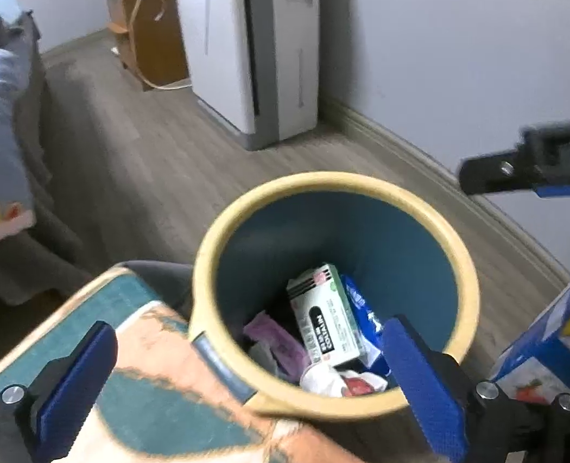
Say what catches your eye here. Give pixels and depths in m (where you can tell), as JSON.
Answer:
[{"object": "purple wrapper", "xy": [278, 343]}, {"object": "blue wrapper", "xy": [365, 314], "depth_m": 0.412}, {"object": "crumpled white tissue", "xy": [324, 379], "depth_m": 0.349}, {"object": "white appliance", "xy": [262, 34], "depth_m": 0.654}, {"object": "green-and-white medicine box", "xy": [324, 324], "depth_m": 0.416}]

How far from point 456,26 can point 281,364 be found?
0.66m

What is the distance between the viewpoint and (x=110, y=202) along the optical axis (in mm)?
734

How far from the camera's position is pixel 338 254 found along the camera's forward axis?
1.456 ft

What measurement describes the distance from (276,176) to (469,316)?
60.8 centimetres

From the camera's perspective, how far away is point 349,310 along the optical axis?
1.363 ft

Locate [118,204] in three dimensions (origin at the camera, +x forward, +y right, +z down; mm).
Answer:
(731, -397, -65)

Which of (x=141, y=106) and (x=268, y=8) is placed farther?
(x=141, y=106)

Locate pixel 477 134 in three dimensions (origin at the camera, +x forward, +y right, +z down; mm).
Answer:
(586, 400, -196)

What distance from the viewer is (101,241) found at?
65.0 centimetres

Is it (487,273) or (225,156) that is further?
(225,156)

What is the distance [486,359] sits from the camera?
0.48 metres

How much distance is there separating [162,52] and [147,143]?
0.47 metres

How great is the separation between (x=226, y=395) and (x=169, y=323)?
85 mm

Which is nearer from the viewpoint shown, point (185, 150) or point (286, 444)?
point (286, 444)

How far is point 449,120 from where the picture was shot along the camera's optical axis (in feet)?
2.07

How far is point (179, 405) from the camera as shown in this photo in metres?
0.23

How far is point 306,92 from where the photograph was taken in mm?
838
